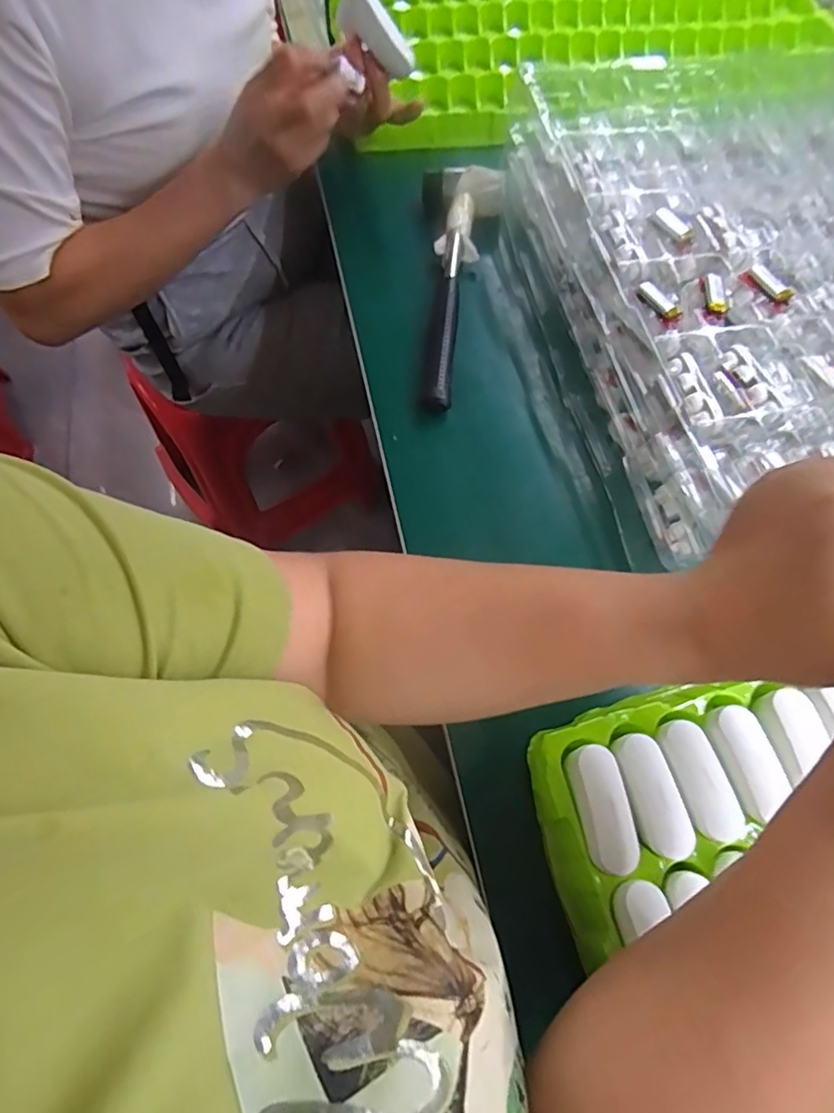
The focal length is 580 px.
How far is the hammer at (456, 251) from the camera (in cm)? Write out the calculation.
Opposite edges: (473, 165), (445, 411)
True size across the view ≈ 21.8 cm
Size in the image = √((473 − 445)² + (411 − 165)²) = 248 px
Depth = focal length × true size / size in the image = 580 × 21.8 / 248 = 51.0 cm
